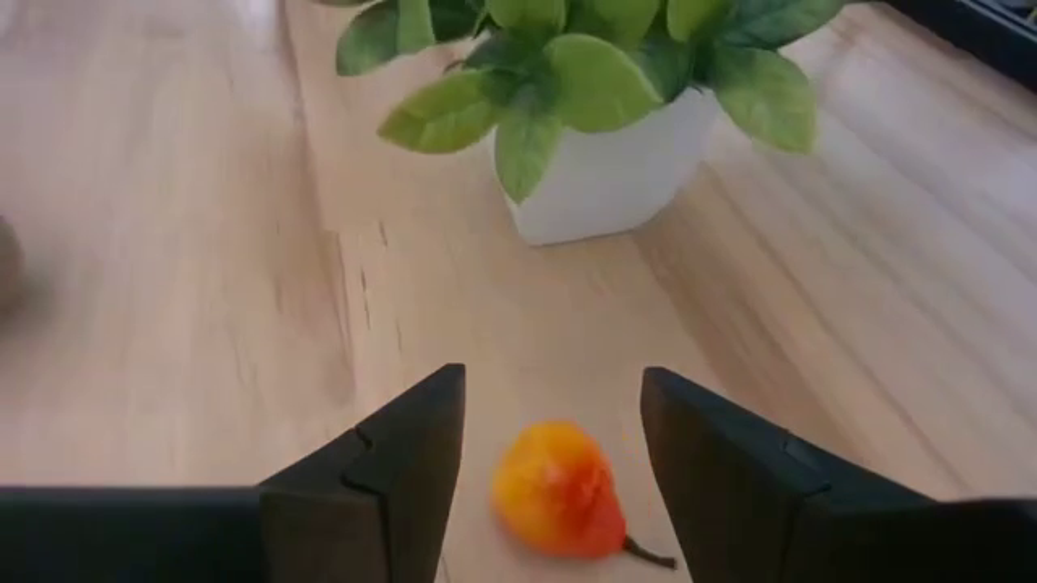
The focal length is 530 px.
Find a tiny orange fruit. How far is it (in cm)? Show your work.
Location: (559, 488)
Edge pixels: (527, 546), (615, 488)
Size in the image = sqrt((615 - 527)**2 + (546 - 488)**2) = 105 px
Physical size ~ 2.6 cm
Distance from the camera = focal length * physical size / size in the image = 530 * 2.6 / 105 = 13.1 cm
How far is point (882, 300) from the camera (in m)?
0.20
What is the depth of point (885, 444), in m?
0.16
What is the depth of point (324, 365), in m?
0.17
